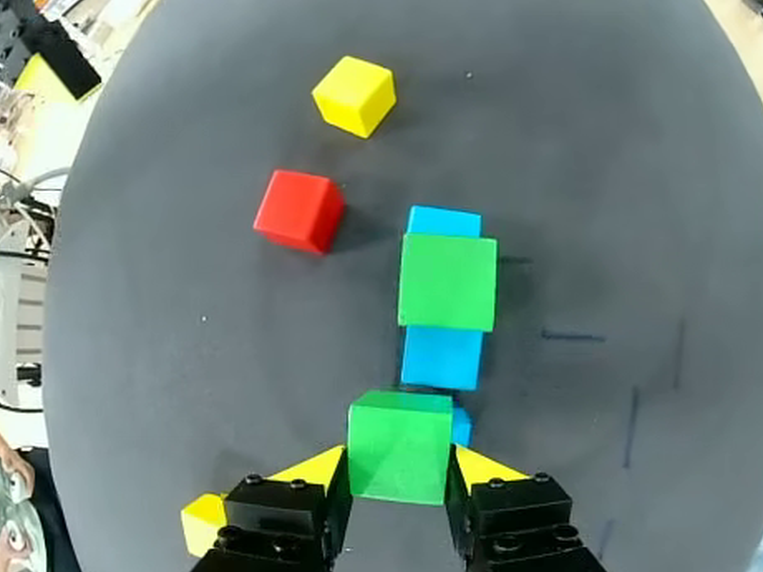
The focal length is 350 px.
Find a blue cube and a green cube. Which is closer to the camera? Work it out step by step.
Blue cube: at (442, 358), depth ≈ 13.7 cm
Green cube: at (445, 269), depth ≈ 10.9 cm
Depths: 10.9 < 13.7
Answer: green cube
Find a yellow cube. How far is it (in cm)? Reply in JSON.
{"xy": [354, 95], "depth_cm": 14.3}
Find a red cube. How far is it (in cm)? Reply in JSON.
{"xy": [302, 206], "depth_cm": 14.3}
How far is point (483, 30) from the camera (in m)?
0.171
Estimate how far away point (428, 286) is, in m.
0.109
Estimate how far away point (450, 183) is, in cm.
16.9
